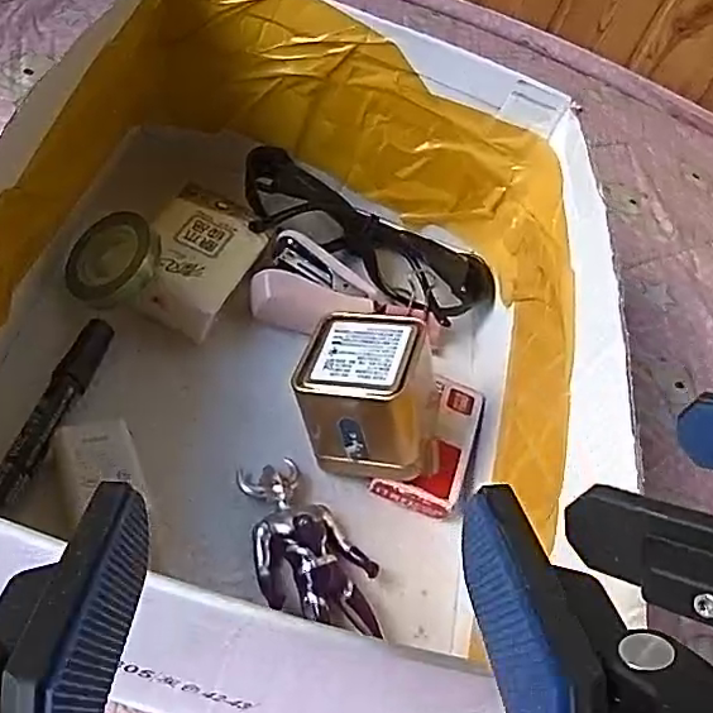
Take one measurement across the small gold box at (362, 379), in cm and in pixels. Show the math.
Actual span ≈ 6.8 cm
Opposite edges: (362, 315), (362, 477)
Span in the image = 477 - 315 = 162 px
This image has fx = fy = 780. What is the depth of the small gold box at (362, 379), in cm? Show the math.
Distance from the camera = focal length * actual span / span in the image = 780 * 6.8 / 162 = 32.7 cm
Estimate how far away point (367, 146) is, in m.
0.42
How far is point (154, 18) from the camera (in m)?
0.37
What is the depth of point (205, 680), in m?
0.20
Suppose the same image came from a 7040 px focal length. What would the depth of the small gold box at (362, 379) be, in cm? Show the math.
Distance from the camera = focal length * actual span / span in the image = 7040 * 6.8 / 162 = 295.5 cm
